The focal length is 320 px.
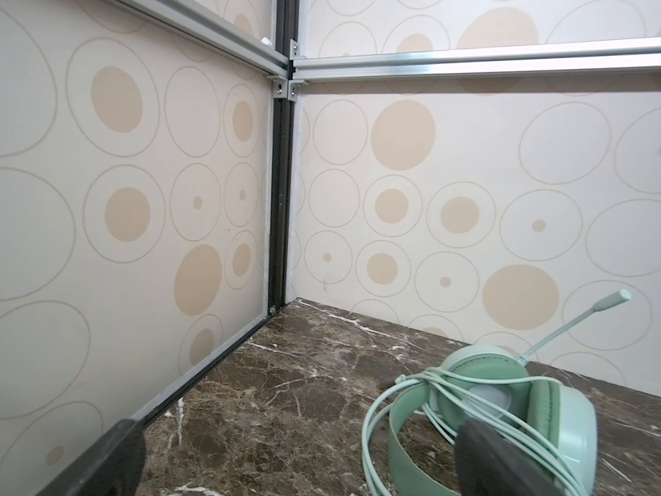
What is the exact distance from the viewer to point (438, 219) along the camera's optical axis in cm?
57.4

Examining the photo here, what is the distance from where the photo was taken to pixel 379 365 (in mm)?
494

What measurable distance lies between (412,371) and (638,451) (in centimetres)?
25.6

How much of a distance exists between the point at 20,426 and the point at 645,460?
0.66 metres

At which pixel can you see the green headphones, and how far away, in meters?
(537,406), 0.313 meters

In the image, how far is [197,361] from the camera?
0.50 meters

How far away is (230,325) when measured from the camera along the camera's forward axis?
0.57 m

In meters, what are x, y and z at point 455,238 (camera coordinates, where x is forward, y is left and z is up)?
(0.571, -0.210, 0.014)

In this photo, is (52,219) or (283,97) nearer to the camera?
(52,219)

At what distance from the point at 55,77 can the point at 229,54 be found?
0.24 metres

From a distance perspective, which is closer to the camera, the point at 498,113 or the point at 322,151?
the point at 498,113

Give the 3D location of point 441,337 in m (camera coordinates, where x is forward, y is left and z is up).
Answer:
(0.594, -0.196, -0.150)

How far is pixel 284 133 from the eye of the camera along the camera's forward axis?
601mm

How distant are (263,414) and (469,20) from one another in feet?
1.91

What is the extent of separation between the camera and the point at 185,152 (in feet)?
1.35

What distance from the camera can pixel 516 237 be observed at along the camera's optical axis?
21.33 inches

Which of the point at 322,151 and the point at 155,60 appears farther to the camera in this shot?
the point at 322,151

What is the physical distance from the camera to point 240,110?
1.663 feet
